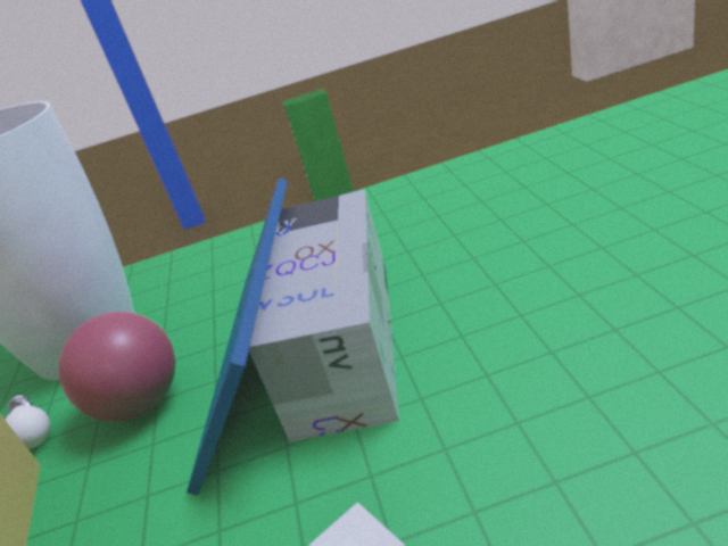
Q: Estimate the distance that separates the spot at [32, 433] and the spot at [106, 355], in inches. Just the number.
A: 3
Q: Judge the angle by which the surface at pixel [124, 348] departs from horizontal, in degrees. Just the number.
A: 49
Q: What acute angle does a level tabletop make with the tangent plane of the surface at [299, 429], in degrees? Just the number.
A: 90
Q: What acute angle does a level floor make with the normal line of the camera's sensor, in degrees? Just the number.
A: 31
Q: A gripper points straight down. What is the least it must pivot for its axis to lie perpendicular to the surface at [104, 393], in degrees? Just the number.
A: 78
